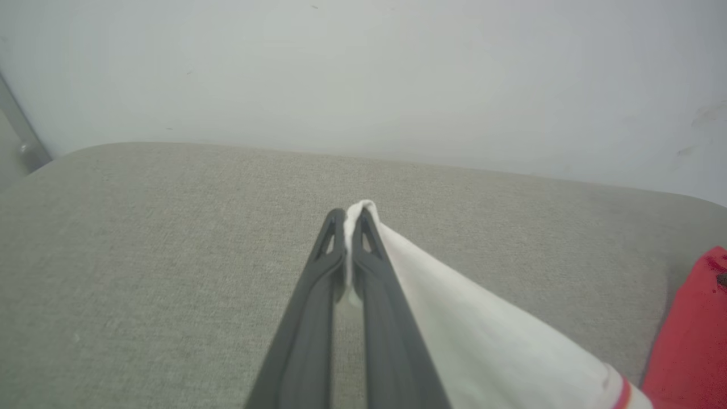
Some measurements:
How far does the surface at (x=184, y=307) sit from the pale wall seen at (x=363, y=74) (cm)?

42.9 centimetres

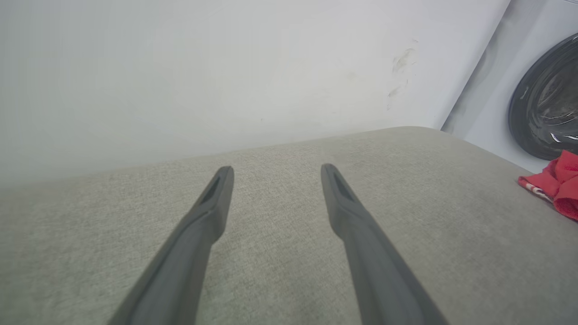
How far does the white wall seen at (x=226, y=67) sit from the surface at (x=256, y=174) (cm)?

23.0 centimetres

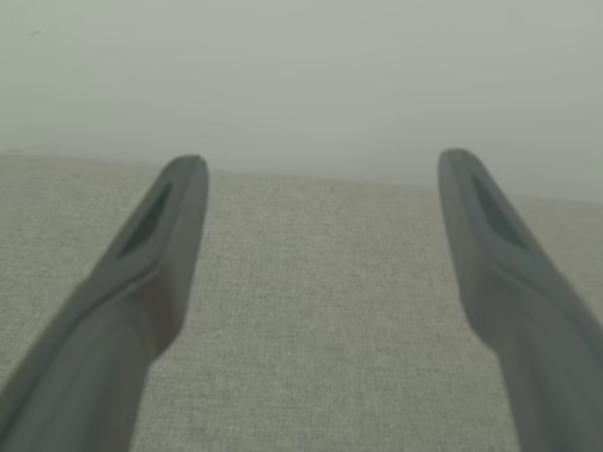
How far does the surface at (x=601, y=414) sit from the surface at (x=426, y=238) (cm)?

35.8 centimetres

